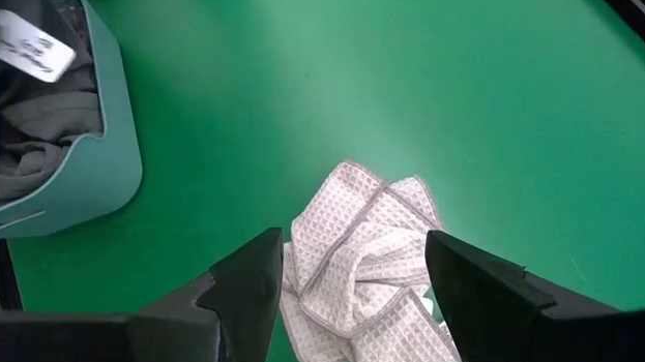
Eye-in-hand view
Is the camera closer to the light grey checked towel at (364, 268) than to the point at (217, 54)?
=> yes
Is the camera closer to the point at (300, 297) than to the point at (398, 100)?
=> yes
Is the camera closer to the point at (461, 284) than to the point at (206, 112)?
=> yes
